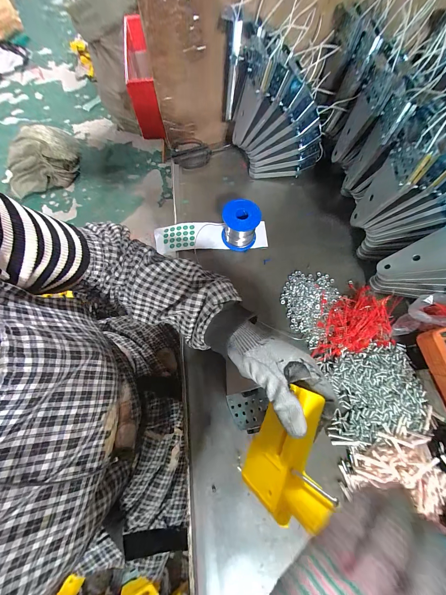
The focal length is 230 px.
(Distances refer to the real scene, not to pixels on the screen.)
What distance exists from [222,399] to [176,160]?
1.616 feet

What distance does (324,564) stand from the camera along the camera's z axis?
12.9 centimetres

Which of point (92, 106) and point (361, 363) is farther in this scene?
point (92, 106)

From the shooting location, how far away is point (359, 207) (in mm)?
348

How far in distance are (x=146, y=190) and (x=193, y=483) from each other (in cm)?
165.0

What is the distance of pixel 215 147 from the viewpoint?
53.3cm

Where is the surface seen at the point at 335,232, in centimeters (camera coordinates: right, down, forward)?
(22.4, -12.9, 45.1)

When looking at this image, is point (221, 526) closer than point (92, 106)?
Yes

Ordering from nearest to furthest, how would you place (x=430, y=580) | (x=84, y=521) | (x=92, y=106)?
(x=430, y=580) → (x=84, y=521) → (x=92, y=106)

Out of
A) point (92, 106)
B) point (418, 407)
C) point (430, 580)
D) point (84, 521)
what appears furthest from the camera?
point (92, 106)

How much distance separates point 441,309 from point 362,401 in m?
0.176

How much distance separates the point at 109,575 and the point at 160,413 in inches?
39.24

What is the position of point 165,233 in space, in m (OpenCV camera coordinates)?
(-0.114, -0.125, 0.444)

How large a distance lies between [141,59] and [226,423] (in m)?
0.895

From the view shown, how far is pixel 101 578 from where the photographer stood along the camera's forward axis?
2.750 feet

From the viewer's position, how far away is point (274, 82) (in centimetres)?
33.3

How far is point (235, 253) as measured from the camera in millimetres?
430

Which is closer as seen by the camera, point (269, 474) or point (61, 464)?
point (61, 464)

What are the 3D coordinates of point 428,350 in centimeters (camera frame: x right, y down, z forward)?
(29.3, 7.6, 32.3)

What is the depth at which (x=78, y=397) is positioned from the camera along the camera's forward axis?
19.6 centimetres

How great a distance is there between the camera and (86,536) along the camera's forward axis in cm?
19.7

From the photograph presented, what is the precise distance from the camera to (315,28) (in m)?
0.359

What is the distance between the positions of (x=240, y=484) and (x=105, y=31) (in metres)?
1.869
